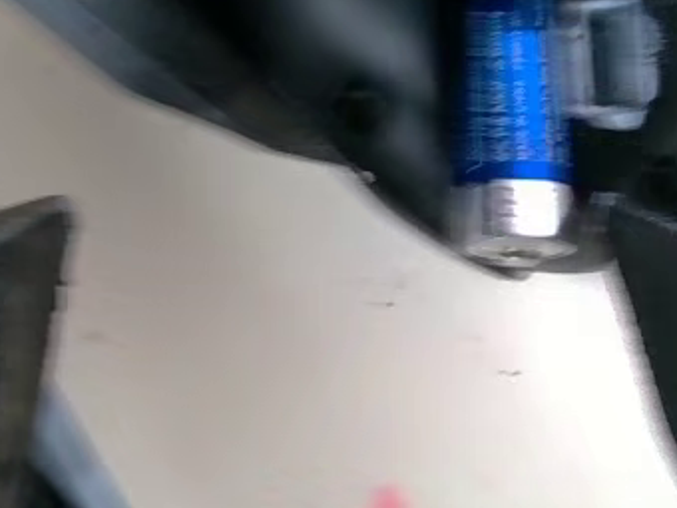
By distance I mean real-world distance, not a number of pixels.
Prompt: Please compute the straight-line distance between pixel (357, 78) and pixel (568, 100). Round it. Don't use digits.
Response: Three centimetres

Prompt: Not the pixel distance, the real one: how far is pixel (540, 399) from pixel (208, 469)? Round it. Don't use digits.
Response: Seven centimetres

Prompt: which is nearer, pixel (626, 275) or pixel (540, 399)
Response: Pixel (626, 275)

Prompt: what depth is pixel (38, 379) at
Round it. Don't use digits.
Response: Nine centimetres

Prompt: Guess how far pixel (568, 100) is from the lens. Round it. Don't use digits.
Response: Eleven centimetres

